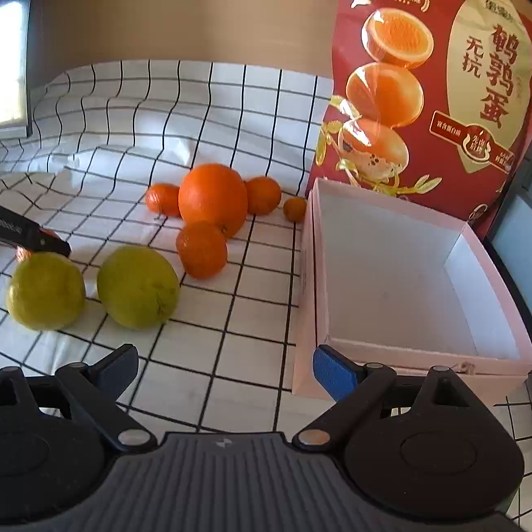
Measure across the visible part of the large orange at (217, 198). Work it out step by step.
Actual span ≈ 7.0 cm
Endpoints: (180, 184), (247, 209)
Apparent span = √((247 − 180)² + (209 − 184)²) = 72 px
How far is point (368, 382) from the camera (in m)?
0.079
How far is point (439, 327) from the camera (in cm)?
24.1
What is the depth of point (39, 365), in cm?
19.2
